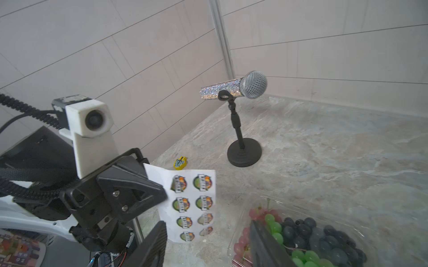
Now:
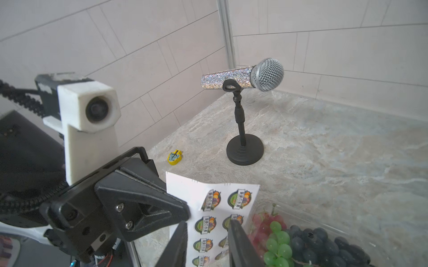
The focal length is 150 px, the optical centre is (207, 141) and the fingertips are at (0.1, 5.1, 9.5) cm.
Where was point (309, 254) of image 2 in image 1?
[298, 241]
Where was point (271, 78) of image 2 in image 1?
[256, 87]
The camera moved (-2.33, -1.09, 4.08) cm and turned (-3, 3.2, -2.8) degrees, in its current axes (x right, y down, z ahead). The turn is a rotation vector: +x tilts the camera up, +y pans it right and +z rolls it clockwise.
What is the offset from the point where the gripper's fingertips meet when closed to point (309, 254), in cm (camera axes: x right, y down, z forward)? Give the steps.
In image 1: (298, 241)
Lens distortion: small
Corrected for the turn = (298, 241) rotated by (3, -3.2, 2.8) degrees = (280, 231)
Shift in x = 280 - 309 = -29 px
Pixels from centre = 280 - 207 = 73 px
Depth = (focal length * move right - pixels from centre * move ahead) / shift = (150 * (-2.33) - 73 * 4.08) / (-29) = (-349.5 - 297.84) / (-29) = -647.34 / (-29) = 22.3 cm
Right of the camera ≈ 15.2 cm
Down from the camera ≈ 15.7 cm
Offset = (right, down, depth) - fingertips = (15.2, 15.7, 22.3) - (0.1, 5.1, 9.5) = (15.1, 10.6, 12.8) cm
Is that point where the fingertips would close? no
